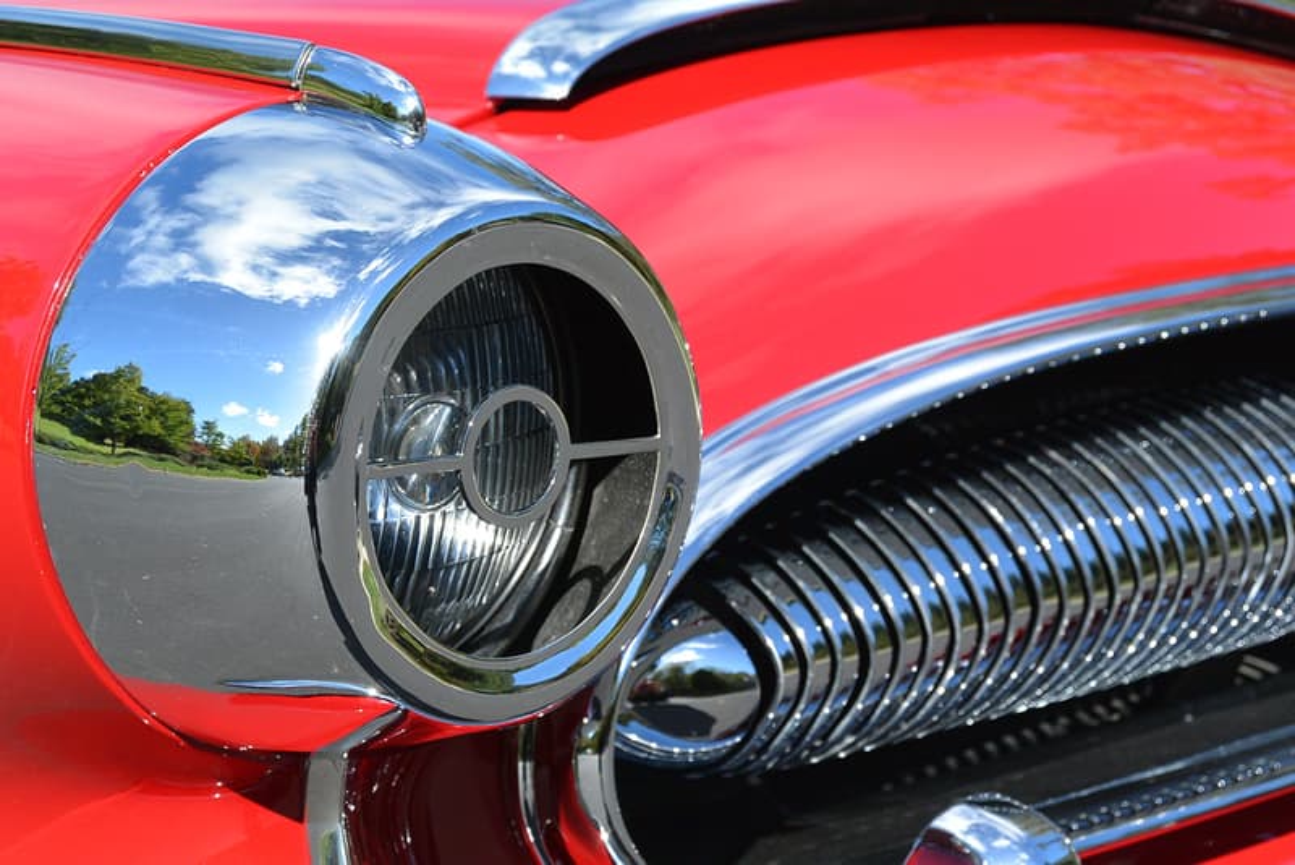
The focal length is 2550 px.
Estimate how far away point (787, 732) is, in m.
1.451
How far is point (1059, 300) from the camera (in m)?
1.553
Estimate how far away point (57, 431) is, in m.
1.096
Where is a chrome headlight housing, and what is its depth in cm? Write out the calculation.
Pixel: (395, 417)
Endpoints: (46, 402), (696, 465)
Size in pixels = sqrt((696 - 46)^2 + (465 - 402)^2) = 653 px
Actual size ≈ 29.0 cm
Depth = focal length * actual size / size in pixels = 2550 * 29.0 / 653 = 113.2 cm
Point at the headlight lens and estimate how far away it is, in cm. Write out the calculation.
Pixel: (497, 459)
Endpoints: (455, 647), (488, 271)
Size in pixels = sqrt((488 - 455)^2 + (647 - 271)^2) = 377 px
Actual size ≈ 17.8 cm
Depth = focal length * actual size / size in pixels = 2550 * 17.8 / 377 = 120.4 cm
